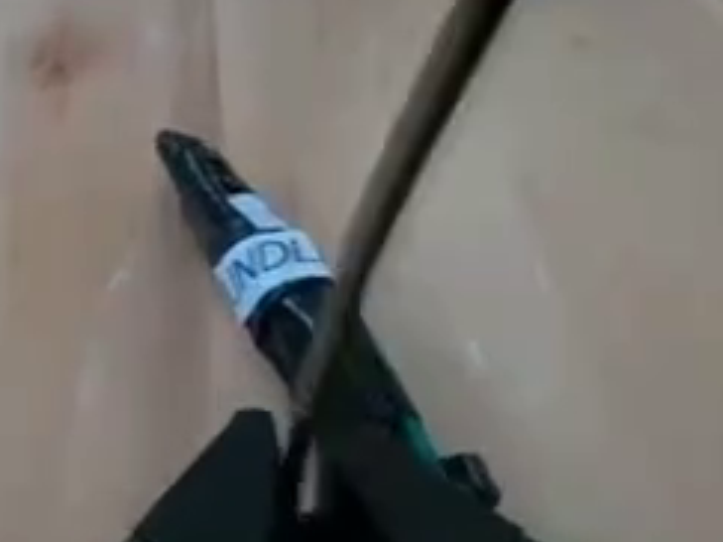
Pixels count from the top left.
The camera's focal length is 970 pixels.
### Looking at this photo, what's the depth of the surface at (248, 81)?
15.7 centimeters

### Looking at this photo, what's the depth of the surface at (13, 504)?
10.6 centimeters

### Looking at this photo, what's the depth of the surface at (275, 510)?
8.1 centimeters

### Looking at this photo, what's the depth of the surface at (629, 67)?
14.9 centimeters

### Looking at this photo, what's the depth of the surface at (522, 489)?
10.5 centimeters

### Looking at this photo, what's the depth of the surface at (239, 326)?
12.0 centimeters

